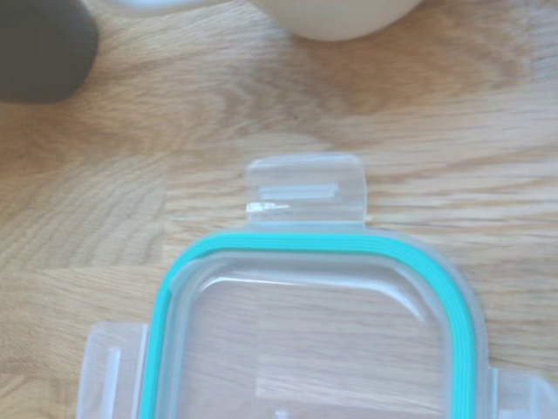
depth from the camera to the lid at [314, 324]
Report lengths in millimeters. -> approximately 186 mm
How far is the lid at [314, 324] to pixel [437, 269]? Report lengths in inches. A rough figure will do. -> approximately 2 in
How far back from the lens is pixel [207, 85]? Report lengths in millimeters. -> approximately 233 mm
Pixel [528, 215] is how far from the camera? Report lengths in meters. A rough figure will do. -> approximately 0.16 m
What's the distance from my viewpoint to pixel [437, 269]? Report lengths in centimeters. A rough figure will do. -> approximately 16 cm
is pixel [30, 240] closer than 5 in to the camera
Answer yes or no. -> no
